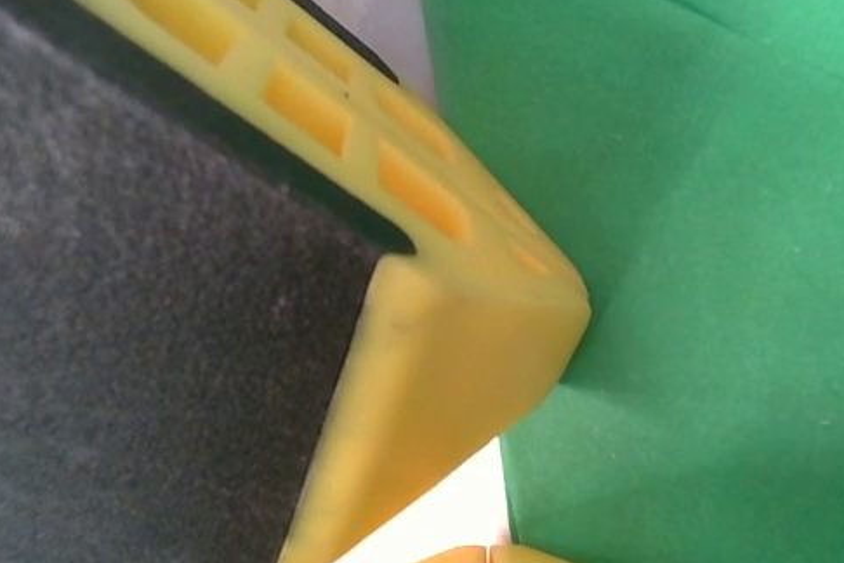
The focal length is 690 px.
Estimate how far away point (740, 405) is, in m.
0.073
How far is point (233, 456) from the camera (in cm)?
5.1
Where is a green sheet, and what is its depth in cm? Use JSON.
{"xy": [811, 259], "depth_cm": 6.8}
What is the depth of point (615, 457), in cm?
8.2
